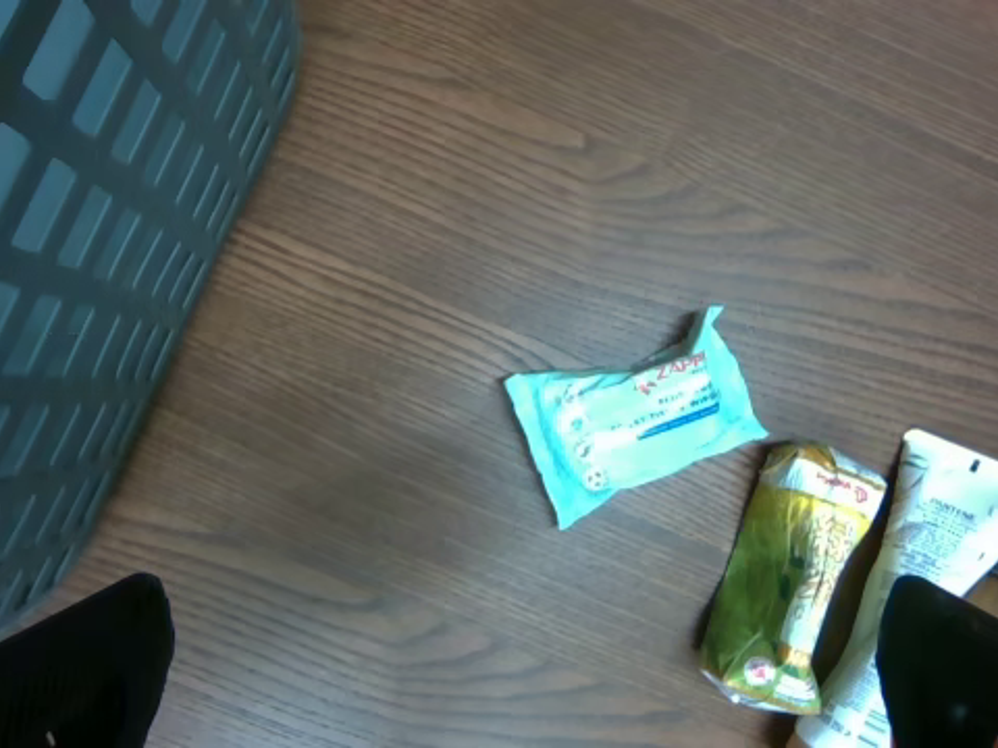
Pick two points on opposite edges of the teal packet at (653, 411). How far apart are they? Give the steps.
True span: about 12.2 cm
Opposite edges: (531, 454), (743, 380)
Span in the image = sqrt((743 - 531)^2 + (454 - 380)^2) = 225 px
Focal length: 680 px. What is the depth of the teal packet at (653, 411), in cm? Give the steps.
Distance from the camera = focal length * true span / span in the image = 680 * 12.2 / 225 = 36.9 cm
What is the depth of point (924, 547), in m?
0.36
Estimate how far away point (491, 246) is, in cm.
37.9
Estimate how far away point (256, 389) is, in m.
0.36
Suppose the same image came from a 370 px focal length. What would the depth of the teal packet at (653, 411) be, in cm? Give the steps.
Distance from the camera = focal length * true span / span in the image = 370 * 12.2 / 225 = 20.1 cm
